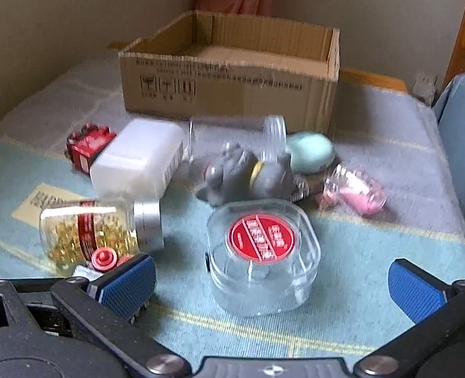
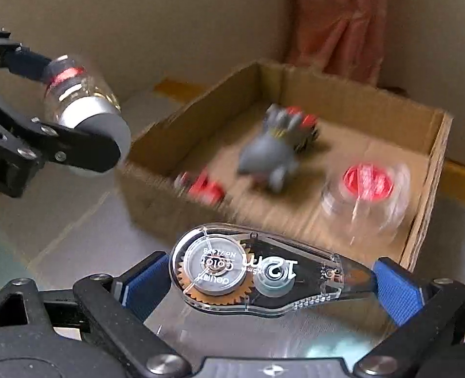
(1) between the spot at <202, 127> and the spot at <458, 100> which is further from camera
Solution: The spot at <458, 100>
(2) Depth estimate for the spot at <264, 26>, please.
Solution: Roughly 843 mm
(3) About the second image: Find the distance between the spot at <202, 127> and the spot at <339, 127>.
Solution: Roughly 167 mm
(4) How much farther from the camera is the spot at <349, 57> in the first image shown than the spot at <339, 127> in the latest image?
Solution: 858 mm
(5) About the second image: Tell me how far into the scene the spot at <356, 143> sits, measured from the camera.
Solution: Roughly 409 mm
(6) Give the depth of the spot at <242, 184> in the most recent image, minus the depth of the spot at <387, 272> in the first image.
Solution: 93 mm
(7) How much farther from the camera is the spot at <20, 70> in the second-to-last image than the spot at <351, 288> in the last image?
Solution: 368 mm
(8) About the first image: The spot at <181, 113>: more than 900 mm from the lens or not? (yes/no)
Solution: No
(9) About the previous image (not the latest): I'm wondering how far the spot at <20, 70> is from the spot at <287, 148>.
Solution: Roughly 452 mm
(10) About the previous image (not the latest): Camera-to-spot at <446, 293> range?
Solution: Roughly 86 mm
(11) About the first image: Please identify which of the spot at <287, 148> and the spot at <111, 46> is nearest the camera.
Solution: The spot at <287, 148>
